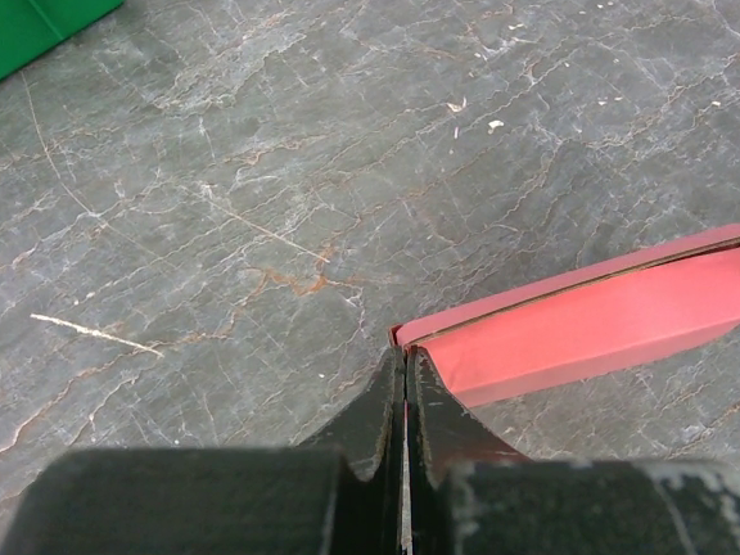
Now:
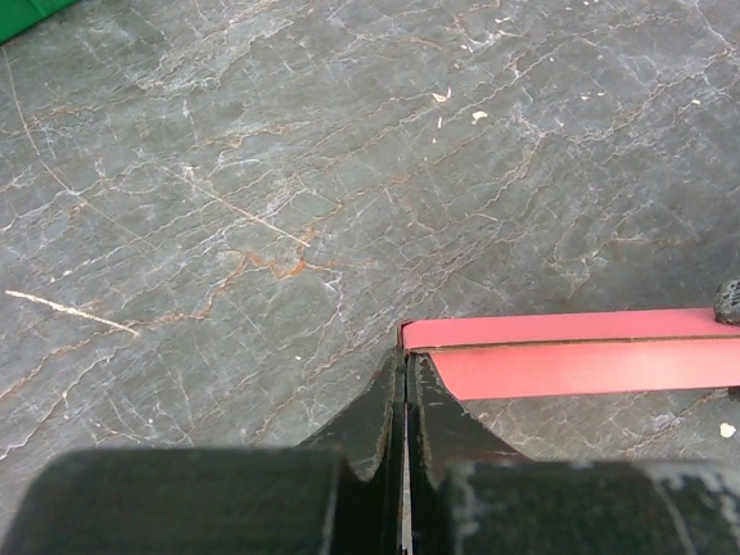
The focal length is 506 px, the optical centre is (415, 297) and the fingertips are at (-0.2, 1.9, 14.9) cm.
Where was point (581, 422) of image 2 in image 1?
[609, 434]
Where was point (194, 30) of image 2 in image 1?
[208, 47]
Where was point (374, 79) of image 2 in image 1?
[389, 90]
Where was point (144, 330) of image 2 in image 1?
[168, 351]
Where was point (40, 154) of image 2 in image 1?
[61, 177]
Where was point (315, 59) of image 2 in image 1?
[329, 73]
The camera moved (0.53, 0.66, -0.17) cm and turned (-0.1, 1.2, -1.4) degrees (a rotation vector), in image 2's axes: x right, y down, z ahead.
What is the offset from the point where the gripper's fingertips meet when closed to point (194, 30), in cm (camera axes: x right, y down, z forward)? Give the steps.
In image 1: (208, 47)
Lens distortion: small
Without the rotation = (208, 47) rotated by (0.1, -1.2, 1.4) degrees = (202, 39)
Parallax in y = 39 - 30 = 9 px, too small to triangulate
Depth by eye: about 29.8 cm
Right of the camera: about -13.2 cm
Down from the camera: about -16.0 cm
Offset = (right, down, depth) - fingertips = (-13.2, -16.0, 29.8) - (-0.2, 1.9, 14.9) = (-13.0, -17.9, 14.9) cm
Would closing now pinch that exact spot? no
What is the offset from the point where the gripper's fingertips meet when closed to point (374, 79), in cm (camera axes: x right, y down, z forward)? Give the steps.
In image 1: (389, 90)
Lens distortion: small
Without the rotation = (389, 90) rotated by (0.1, -1.2, 1.4) degrees = (383, 88)
Parallax in x = 383 - 374 = 9 px, too small to triangulate
Depth by eye: about 29.0 cm
Right of the camera: about -2.4 cm
Down from the camera: about -12.7 cm
Offset = (right, down, depth) - fingertips = (-2.4, -12.7, 29.0) - (-0.2, 1.9, 14.9) = (-2.2, -14.6, 14.1) cm
Would closing now pinch that exact spot? no
